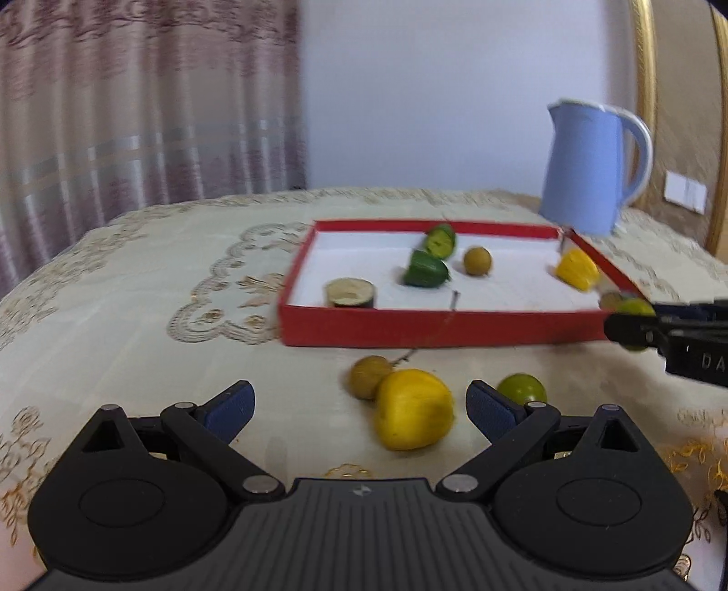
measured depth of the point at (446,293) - 12 inches
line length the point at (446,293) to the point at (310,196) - 16 inches
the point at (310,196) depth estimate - 24 inches
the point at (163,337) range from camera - 10 inches
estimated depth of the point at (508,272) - 13 inches
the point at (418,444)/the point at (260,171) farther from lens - The point at (260,171)
